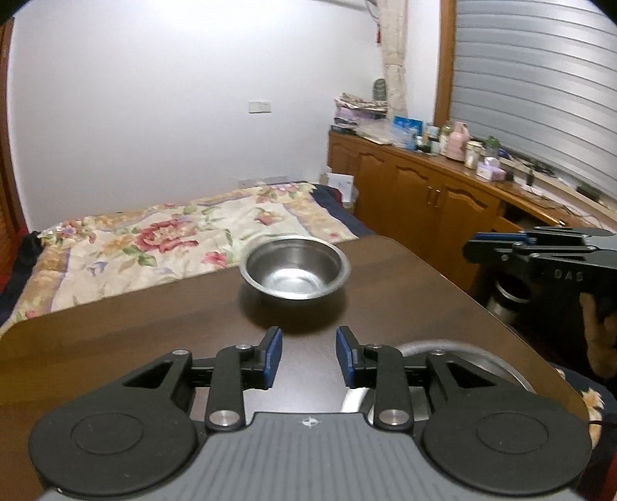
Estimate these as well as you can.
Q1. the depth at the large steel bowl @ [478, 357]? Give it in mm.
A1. Its depth is about 212 mm.

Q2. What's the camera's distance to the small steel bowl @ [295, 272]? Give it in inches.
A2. About 15.3 in.

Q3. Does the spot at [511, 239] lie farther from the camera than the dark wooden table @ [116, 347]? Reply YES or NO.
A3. NO

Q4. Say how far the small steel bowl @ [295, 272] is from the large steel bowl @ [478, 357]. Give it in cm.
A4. Straight line: 25.5 cm.

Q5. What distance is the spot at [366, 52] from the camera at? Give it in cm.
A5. Maybe 191.6 cm.

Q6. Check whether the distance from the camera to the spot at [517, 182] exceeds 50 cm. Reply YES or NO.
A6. YES

